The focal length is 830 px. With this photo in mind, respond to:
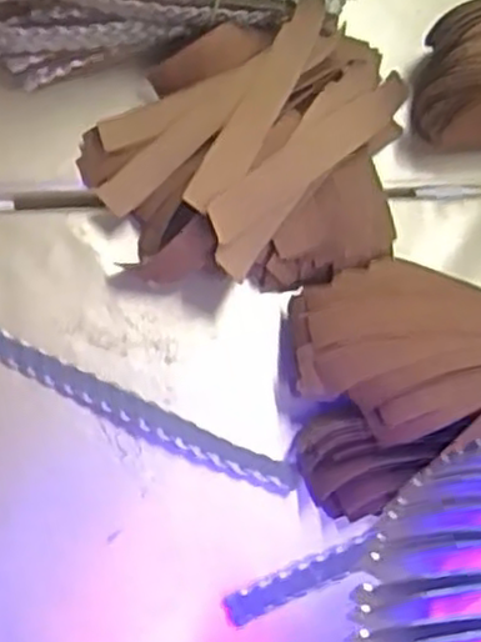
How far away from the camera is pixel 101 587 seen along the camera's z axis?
0.344 meters

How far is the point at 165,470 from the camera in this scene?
0.363 metres

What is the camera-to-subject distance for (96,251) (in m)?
0.389

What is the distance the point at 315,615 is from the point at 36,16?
0.299 metres

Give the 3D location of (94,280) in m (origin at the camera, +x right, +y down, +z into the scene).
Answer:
(-0.068, -0.018, 0.384)

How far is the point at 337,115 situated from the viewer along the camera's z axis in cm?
39.5

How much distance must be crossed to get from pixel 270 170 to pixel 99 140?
86mm

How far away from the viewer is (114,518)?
0.353m

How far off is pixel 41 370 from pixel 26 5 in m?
0.170

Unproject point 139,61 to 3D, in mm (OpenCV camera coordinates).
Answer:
(-52, -129, 426)

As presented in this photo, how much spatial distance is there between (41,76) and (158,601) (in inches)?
10.03

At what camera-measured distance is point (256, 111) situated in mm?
388

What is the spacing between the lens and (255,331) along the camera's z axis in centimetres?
39.8

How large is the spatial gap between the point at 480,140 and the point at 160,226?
17.0cm

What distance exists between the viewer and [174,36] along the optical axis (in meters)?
0.418

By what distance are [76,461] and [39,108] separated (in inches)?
6.98

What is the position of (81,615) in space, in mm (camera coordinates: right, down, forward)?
(-67, 125, 339)

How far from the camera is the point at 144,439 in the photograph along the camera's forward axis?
1.193 ft
